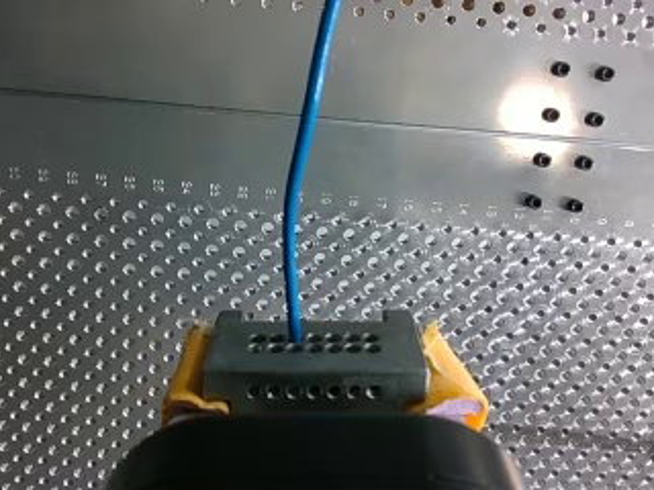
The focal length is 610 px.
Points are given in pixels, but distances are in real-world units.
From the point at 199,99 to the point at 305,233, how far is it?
119mm

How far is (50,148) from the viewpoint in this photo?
0.424 metres

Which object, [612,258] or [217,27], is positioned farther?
[612,258]

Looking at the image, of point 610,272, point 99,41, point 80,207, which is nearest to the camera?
point 99,41

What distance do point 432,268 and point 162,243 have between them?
0.200m

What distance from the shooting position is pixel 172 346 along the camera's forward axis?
0.469m

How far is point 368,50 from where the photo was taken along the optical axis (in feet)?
1.361

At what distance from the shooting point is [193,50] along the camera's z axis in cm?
41.0

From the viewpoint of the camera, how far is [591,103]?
1.413 ft

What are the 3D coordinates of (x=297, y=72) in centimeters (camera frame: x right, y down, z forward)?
(-2.0, -11.6, 41.6)

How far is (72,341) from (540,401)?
37.0 cm

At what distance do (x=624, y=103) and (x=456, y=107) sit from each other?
113 mm

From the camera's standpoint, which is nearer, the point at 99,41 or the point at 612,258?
the point at 99,41

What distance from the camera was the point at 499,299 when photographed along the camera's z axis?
0.470 meters

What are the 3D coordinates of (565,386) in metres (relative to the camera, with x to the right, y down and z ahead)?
(0.188, 0.112, 0.492)

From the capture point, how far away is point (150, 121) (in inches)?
16.61

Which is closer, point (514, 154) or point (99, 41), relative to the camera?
point (99, 41)

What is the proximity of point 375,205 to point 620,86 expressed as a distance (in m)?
0.182

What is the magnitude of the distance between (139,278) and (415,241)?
20.6cm

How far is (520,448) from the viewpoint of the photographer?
19.95 inches

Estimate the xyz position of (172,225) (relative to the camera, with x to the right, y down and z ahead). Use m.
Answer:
(-0.112, -0.014, 0.443)

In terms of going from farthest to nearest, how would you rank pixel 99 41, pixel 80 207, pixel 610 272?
1. pixel 610 272
2. pixel 80 207
3. pixel 99 41

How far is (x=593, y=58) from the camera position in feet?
1.385
